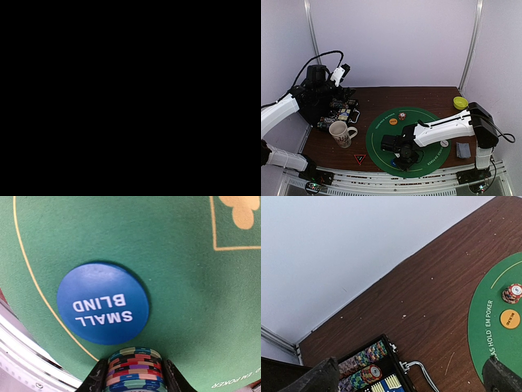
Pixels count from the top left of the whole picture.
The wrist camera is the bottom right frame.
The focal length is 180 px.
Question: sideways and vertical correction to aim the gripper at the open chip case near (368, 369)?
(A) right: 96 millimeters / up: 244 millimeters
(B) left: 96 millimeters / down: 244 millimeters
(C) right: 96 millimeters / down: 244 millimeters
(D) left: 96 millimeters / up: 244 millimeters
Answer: (B)

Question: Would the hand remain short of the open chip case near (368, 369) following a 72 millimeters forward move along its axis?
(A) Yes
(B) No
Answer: (A)

